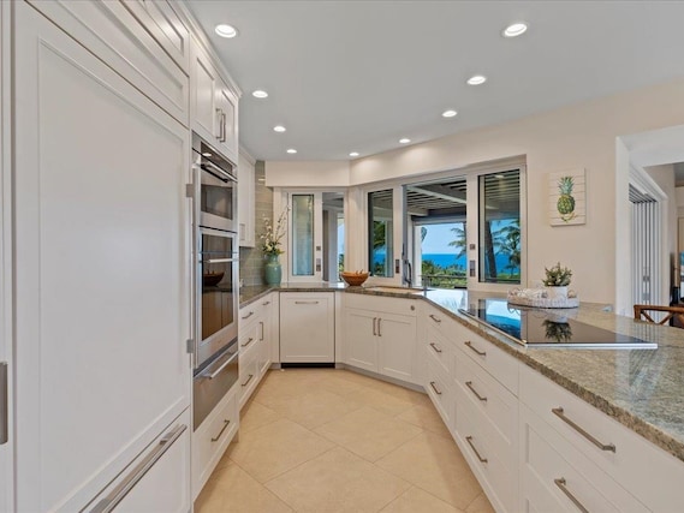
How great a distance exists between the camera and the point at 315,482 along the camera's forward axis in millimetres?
1856

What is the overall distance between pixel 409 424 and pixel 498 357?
1219mm

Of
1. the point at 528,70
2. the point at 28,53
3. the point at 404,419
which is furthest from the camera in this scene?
the point at 404,419

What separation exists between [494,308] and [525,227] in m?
1.13

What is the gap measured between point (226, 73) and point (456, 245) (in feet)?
11.8

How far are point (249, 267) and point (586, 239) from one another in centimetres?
321

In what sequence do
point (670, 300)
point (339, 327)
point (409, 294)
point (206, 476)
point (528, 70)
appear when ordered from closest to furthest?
point (206, 476) < point (528, 70) < point (409, 294) < point (339, 327) < point (670, 300)

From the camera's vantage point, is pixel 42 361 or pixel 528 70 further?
pixel 528 70

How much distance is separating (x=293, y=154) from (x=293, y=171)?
289mm

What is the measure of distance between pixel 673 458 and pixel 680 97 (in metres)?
2.55

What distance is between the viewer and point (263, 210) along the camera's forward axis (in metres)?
4.22

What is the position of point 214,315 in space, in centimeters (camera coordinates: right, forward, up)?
(-65, 181, -30)

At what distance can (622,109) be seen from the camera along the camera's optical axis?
2406 millimetres

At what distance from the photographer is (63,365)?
0.86m

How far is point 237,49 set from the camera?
6.28 ft

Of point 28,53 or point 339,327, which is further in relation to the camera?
point 339,327

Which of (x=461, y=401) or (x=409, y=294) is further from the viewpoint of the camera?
(x=409, y=294)

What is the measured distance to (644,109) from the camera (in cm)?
233

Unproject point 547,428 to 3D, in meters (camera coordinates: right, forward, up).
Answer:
(0.68, 1.15, -0.57)

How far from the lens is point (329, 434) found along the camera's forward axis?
234 centimetres

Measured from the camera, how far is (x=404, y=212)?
391 centimetres

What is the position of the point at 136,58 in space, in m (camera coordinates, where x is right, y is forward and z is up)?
(-0.67, 1.15, 0.65)

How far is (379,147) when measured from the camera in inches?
143
